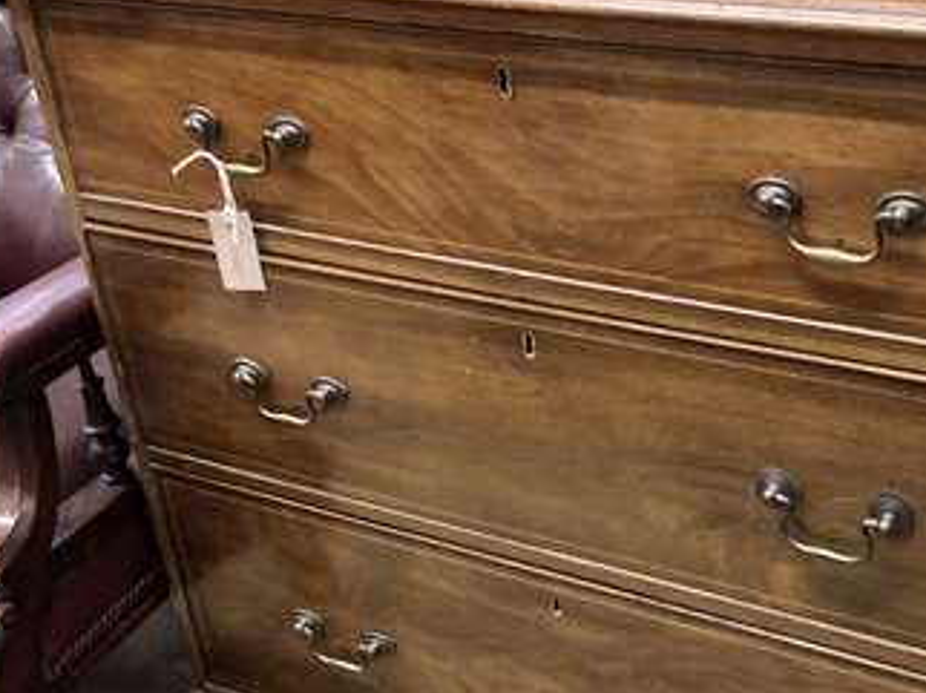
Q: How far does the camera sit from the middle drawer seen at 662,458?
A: 1.58 m
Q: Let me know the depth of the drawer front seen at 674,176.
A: 1.45 m
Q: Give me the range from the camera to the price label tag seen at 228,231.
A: 1.64 m
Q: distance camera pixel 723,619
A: 1.63 m
